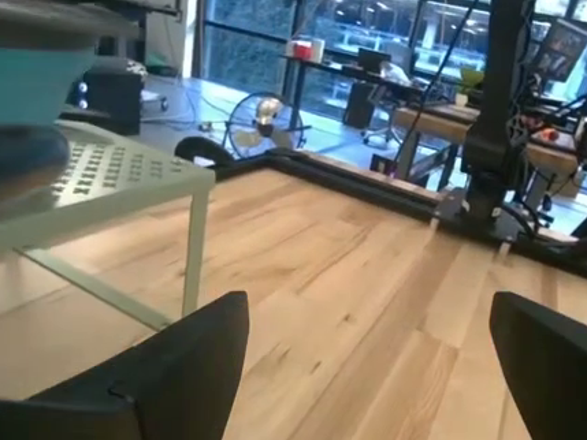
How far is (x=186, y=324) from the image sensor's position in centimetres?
8.5

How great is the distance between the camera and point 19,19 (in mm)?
145

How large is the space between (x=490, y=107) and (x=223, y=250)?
38.7 centimetres

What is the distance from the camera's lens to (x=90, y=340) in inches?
13.12

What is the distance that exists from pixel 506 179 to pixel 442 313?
0.891 feet

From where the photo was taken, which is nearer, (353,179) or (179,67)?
(353,179)

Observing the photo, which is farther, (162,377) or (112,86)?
(112,86)

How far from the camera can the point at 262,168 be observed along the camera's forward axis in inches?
31.26

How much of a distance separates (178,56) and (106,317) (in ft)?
14.96

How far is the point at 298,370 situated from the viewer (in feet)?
1.09

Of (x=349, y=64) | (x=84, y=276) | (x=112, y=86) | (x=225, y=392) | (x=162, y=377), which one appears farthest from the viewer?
(x=349, y=64)

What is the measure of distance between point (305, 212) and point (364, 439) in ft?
1.27

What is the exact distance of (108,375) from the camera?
0.07 meters

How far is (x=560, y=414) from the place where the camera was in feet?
0.24

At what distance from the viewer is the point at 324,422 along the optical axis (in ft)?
0.95

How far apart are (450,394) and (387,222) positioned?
352 millimetres

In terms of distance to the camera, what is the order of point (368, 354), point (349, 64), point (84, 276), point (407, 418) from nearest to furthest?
1. point (407, 418)
2. point (368, 354)
3. point (84, 276)
4. point (349, 64)

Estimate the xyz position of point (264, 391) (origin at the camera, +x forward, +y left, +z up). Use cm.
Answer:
(30.9, 1.9, -12.0)

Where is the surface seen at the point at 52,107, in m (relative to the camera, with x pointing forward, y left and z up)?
(0.191, 0.097, 0.046)

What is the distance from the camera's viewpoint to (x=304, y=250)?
523 millimetres

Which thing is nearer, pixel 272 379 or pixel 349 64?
pixel 272 379

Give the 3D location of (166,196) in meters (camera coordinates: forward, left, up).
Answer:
(0.269, 0.074, 0.014)

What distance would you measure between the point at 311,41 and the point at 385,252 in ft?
14.06
